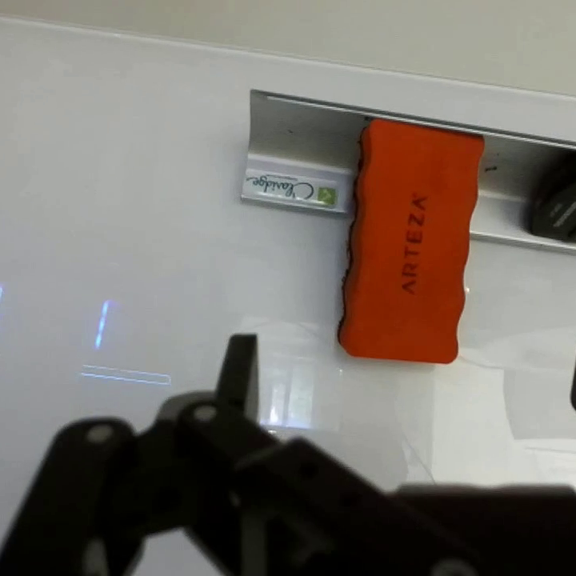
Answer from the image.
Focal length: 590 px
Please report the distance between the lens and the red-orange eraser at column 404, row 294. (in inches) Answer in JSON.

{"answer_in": 10.9}

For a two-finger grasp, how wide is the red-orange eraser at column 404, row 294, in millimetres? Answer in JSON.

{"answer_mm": 56}

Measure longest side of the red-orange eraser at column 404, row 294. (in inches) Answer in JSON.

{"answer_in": 4.3}

